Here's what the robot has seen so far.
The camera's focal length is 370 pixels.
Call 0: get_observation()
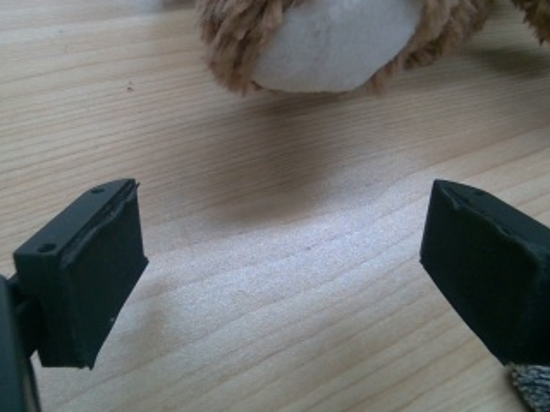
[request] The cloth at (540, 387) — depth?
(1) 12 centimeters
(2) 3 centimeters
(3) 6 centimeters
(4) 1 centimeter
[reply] (1) 12 centimeters
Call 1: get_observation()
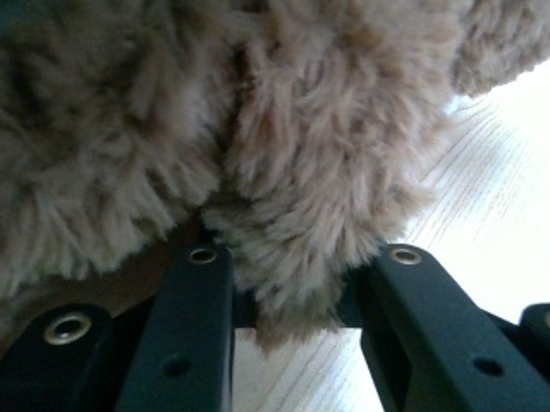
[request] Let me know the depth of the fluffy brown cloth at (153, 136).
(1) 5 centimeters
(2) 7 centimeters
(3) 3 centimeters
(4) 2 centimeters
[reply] (2) 7 centimeters
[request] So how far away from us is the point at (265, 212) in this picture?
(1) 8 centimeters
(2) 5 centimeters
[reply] (1) 8 centimeters
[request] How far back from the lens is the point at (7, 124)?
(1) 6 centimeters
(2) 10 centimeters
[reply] (1) 6 centimeters
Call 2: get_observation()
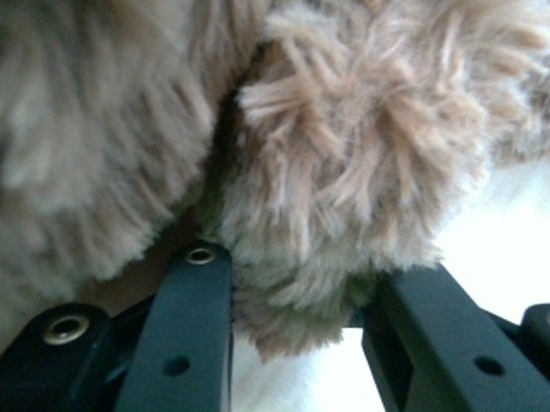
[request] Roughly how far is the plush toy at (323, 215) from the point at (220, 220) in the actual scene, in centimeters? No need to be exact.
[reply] 2 centimeters
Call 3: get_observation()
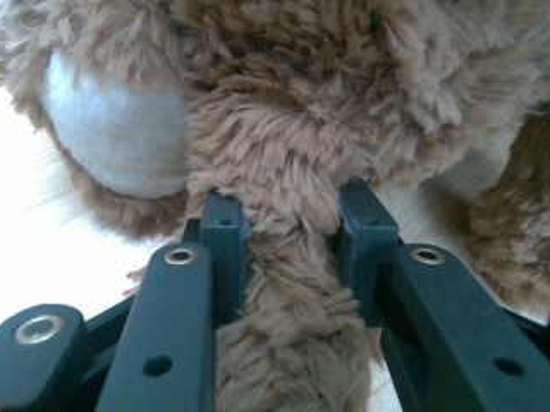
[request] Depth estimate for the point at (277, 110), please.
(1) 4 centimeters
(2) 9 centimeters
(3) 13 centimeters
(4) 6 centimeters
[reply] (2) 9 centimeters
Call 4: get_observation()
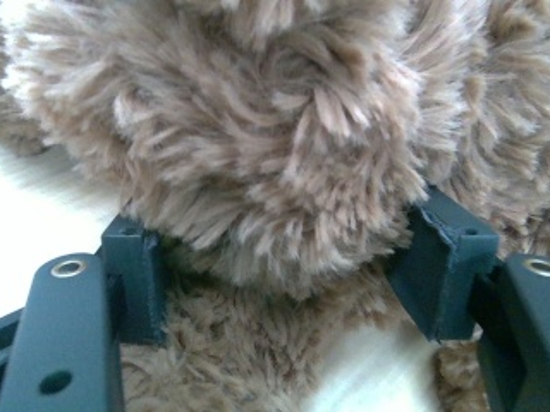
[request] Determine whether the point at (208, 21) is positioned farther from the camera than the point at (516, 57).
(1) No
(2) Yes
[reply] (1) No
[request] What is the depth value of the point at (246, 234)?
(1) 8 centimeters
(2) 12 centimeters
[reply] (1) 8 centimeters
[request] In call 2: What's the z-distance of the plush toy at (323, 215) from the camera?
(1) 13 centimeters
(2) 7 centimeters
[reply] (2) 7 centimeters
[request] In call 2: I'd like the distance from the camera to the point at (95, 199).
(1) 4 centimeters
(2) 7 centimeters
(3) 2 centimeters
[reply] (2) 7 centimeters
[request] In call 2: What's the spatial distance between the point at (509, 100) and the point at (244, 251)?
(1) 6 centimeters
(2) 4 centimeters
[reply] (1) 6 centimeters
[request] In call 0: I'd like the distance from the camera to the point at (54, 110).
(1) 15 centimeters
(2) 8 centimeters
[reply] (1) 15 centimeters
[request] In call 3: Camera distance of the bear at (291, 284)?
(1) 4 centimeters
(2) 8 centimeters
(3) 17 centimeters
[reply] (2) 8 centimeters
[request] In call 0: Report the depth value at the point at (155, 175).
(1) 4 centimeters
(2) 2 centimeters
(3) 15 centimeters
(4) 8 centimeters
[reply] (3) 15 centimeters
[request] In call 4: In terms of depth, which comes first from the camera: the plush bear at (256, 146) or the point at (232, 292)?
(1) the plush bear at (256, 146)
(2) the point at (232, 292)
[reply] (1) the plush bear at (256, 146)
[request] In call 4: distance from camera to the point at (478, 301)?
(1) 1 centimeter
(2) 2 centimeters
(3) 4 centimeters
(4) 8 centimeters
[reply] (4) 8 centimeters
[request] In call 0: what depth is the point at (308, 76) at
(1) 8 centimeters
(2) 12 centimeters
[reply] (2) 12 centimeters
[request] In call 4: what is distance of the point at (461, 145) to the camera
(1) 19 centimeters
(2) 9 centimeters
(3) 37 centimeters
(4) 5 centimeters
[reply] (2) 9 centimeters
